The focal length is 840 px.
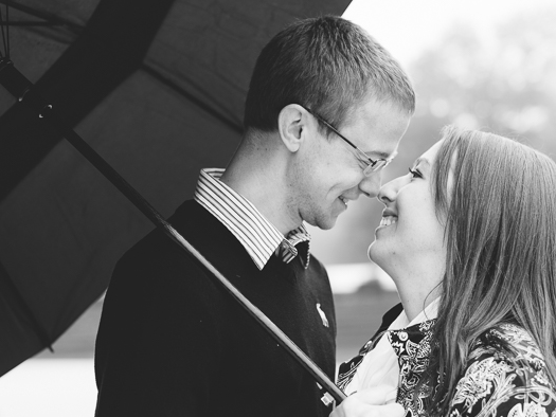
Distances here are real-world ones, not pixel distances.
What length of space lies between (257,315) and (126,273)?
407mm

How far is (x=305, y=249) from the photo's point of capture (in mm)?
2985

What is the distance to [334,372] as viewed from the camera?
296cm

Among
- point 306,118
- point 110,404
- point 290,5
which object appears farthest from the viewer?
point 290,5

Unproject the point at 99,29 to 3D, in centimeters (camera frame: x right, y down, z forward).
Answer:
(-65, -65, 304)

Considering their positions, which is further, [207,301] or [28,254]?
[28,254]

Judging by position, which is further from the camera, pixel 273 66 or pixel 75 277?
pixel 75 277

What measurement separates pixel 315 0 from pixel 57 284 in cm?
158

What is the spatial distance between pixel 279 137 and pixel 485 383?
1080 mm

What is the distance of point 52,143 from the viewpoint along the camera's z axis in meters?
3.22

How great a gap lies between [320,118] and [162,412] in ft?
3.70

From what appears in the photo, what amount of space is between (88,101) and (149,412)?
147cm

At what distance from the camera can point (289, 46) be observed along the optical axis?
9.45 feet

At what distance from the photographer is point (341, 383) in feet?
9.03

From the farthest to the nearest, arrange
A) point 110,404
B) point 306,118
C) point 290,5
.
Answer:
point 290,5 → point 306,118 → point 110,404

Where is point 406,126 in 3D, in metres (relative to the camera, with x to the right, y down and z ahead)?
(0.44, -0.28, 2.95)

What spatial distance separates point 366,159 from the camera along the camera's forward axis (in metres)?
2.82

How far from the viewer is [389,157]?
2879 mm

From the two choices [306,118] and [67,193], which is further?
[67,193]

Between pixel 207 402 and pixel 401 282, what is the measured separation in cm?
79

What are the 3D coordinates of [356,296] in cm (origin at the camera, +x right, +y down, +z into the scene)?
(270, 305, 2906)

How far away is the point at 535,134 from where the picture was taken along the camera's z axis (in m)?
35.5

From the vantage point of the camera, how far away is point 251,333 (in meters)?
2.42
